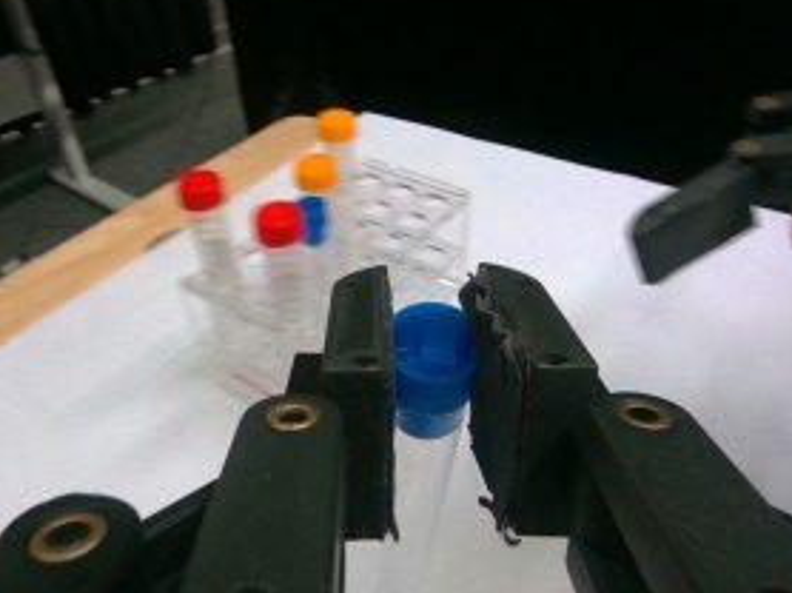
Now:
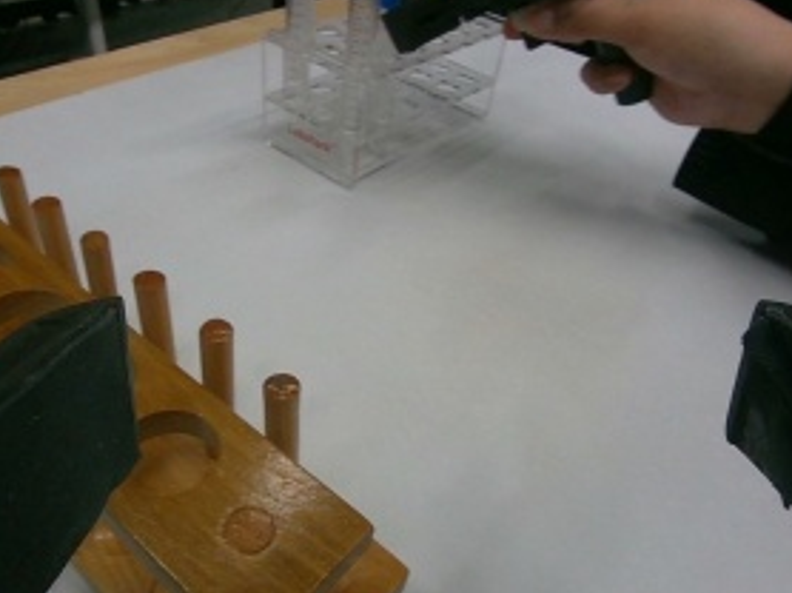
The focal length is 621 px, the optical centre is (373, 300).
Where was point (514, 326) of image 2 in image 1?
out of view
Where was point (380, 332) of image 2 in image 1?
out of view
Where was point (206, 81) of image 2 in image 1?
[144, 292]
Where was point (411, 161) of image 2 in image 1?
hidden
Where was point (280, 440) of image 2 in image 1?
out of view
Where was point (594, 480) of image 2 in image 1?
out of view
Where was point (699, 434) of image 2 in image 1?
out of view
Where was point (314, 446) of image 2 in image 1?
out of view
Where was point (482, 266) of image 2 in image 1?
[481, 544]
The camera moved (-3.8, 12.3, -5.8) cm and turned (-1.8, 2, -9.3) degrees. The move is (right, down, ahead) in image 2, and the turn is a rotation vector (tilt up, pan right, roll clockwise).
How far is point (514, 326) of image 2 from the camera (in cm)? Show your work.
Same point in image 1: out of view, so can't triangulate
Depth by eye ≈ 30.4 cm
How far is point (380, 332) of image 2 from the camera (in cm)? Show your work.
Same point in image 1: out of view, so can't triangulate
Depth by eye ≈ 29.2 cm
